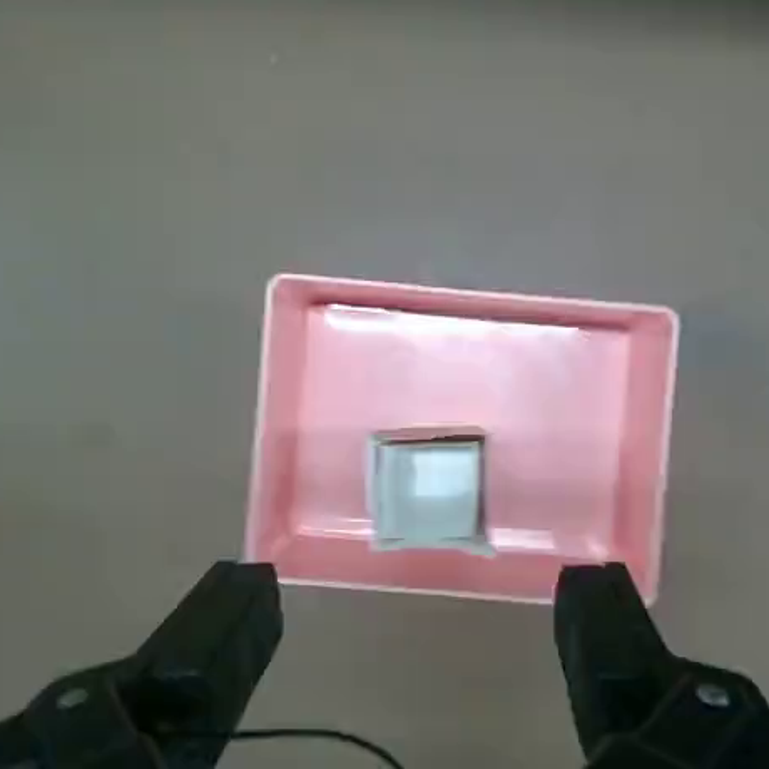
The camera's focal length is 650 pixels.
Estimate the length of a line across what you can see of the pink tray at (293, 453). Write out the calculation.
True span ~ 32.3 cm
Edge pixels: (256, 425), (667, 461)
Span in the image = sqrt((667 - 256)**2 + (461 - 425)**2) = 413 px
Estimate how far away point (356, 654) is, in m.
0.608
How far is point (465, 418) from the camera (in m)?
0.603
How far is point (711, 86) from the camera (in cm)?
60.1
